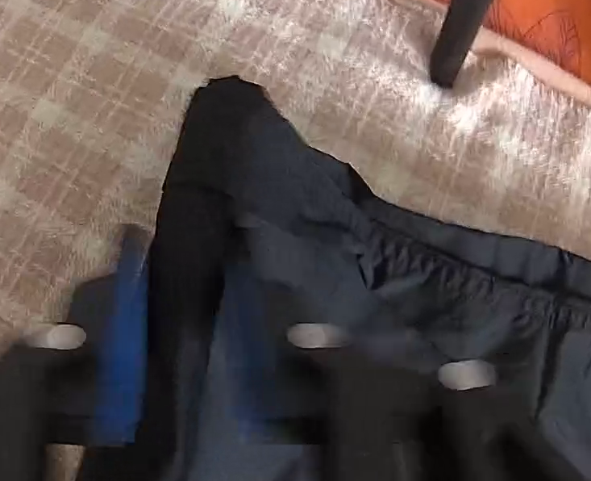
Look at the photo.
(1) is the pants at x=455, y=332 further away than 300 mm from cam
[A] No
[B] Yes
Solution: [A]
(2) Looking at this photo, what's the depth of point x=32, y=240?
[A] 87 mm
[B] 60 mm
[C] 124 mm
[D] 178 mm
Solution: [D]
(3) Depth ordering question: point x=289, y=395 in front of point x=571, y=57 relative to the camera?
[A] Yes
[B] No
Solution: [A]
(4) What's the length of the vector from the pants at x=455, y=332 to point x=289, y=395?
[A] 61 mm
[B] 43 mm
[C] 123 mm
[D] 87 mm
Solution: [C]
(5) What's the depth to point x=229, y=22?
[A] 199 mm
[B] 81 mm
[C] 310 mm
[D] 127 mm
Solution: [A]
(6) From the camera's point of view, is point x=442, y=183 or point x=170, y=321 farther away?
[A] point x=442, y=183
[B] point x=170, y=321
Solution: [A]
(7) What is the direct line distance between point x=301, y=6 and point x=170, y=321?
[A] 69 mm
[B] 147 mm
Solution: [B]
